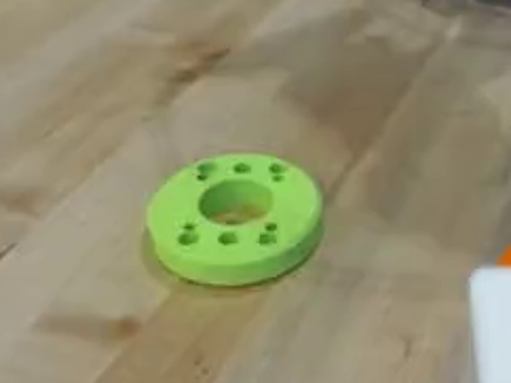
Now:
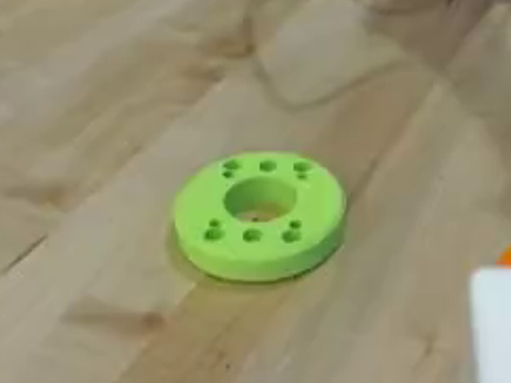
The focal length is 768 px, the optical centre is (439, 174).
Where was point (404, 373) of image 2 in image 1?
[383, 374]
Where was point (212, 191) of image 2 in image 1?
[186, 194]
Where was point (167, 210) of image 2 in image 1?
[141, 214]
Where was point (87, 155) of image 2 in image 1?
[58, 159]
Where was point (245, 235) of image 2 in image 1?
[221, 239]
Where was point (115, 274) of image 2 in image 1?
[88, 280]
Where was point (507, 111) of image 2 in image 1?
[484, 109]
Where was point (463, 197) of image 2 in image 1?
[441, 197]
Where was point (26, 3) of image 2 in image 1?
out of view
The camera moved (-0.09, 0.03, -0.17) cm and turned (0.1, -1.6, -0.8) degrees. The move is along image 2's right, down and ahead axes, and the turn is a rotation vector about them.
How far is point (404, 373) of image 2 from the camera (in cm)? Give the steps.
In image 1: (383, 374)
Lens distortion: small
Without the rotation = (383, 374) rotated by (-0.1, 1.6, 0.8) degrees = (402, 374)
Shift in x = 402 - 404 = -2 px, too small to triangulate
Depth ~ 34.6 cm
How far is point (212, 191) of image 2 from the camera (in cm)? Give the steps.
In image 1: (186, 194)
Lens distortion: small
Without the rotation = (186, 194) rotated by (-0.1, 1.6, 0.8) degrees = (209, 192)
Shift in x = 209 - 212 = -3 px, too small to triangulate
Depth ~ 40.6 cm
